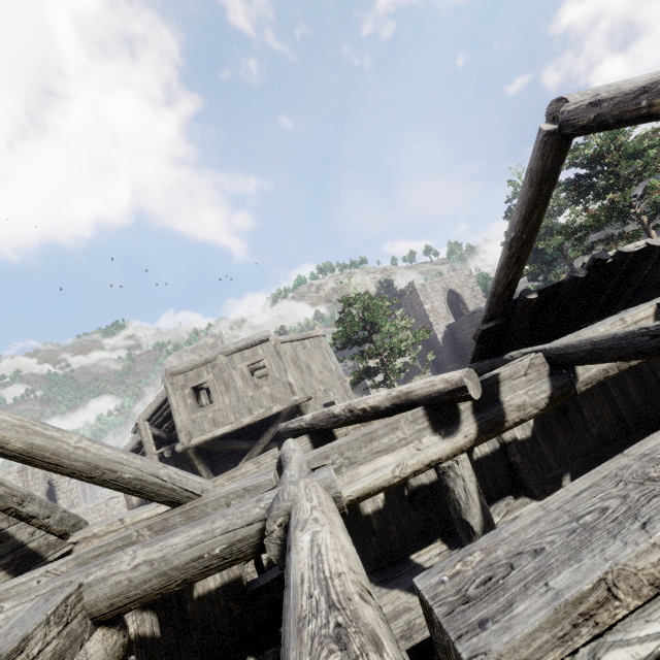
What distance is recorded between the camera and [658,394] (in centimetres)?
833

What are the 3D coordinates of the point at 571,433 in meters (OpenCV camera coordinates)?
(5.77, 2.47, 7.88)

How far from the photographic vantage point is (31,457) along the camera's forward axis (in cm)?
368

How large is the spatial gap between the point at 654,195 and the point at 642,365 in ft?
26.7

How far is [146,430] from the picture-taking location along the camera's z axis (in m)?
14.6

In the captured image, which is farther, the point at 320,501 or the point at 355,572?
the point at 320,501

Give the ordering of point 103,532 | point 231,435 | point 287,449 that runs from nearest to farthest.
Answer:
point 287,449, point 103,532, point 231,435

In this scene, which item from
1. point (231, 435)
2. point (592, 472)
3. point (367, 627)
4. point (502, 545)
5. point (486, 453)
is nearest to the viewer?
point (367, 627)

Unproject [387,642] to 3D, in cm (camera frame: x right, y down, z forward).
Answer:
(17, 94, 99)

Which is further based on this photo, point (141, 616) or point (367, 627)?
point (141, 616)

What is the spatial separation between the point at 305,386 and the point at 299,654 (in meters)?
14.8

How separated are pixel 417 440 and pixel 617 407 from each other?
21.9ft

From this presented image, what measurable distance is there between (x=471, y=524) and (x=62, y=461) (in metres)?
5.31

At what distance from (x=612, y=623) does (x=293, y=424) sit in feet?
22.6

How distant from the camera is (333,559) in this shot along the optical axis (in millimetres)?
1397

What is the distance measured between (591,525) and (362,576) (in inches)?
34.8

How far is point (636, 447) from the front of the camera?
1351 millimetres

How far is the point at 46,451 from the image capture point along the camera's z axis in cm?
373

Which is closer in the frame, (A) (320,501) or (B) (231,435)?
(A) (320,501)

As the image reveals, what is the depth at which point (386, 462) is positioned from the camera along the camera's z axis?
184 inches

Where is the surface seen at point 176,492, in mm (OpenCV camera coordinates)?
(-2012, 2134, 4336)

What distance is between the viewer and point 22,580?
3.83 meters

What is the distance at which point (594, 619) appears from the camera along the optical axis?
792 millimetres
